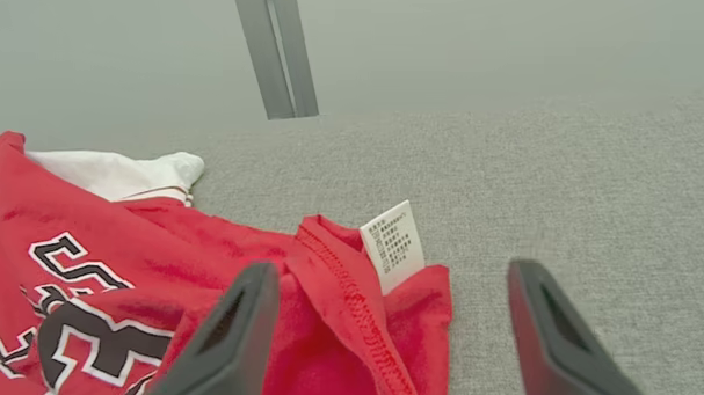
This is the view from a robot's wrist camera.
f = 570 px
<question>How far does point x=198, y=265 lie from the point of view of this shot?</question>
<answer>10.8 in.</answer>
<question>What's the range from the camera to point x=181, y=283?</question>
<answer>Roughly 10.8 in.</answer>
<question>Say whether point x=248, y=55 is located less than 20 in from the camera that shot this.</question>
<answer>no</answer>
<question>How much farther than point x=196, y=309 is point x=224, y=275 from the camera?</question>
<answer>2.3 in more distance.</answer>
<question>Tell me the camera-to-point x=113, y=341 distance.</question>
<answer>Point x=113, y=341 sits about 9.3 in away.</answer>
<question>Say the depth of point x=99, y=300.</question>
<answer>That's 9.4 in.</answer>
